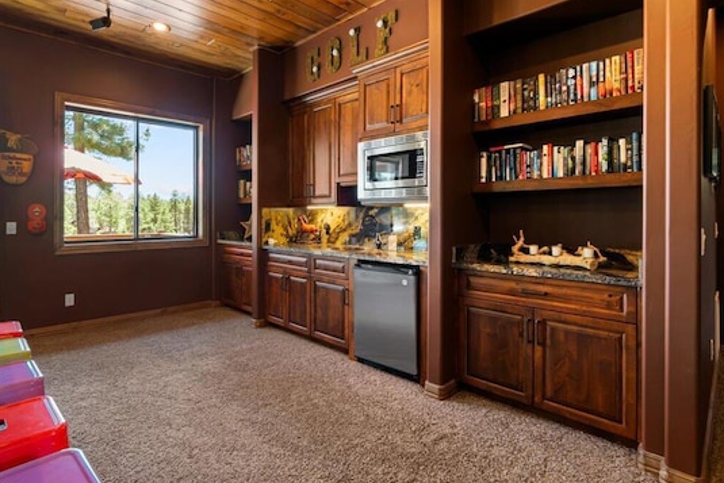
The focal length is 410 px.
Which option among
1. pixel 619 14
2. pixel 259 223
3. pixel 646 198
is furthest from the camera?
pixel 259 223

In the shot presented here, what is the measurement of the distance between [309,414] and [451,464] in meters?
0.87

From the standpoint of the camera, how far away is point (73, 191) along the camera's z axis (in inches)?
166

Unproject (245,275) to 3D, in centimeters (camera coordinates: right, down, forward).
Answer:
(-137, 39, 478)

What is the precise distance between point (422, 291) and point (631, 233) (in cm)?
134

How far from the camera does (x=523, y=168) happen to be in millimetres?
2769

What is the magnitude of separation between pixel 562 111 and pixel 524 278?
1044 millimetres

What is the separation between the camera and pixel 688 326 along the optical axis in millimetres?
1874

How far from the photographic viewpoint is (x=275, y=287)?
14.0 ft

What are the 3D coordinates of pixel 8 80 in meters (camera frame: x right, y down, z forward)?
(-3.33, -1.52, 3.66)

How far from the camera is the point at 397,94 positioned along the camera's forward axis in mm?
3238

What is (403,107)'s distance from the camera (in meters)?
3.20

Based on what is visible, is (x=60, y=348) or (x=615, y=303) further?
(x=60, y=348)

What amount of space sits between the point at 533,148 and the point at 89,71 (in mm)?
4426

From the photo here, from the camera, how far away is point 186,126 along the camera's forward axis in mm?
5089

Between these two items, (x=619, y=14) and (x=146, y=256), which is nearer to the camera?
(x=619, y=14)

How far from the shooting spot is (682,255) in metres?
1.87

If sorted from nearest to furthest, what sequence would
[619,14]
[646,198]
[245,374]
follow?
[646,198], [619,14], [245,374]

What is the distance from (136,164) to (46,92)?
3.52 ft

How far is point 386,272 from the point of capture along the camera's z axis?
3.09 meters

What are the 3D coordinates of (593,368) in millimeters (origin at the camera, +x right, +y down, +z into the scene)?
(1227, 673, 2267)

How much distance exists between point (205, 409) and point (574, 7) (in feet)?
10.8

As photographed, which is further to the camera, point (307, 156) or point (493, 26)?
point (307, 156)
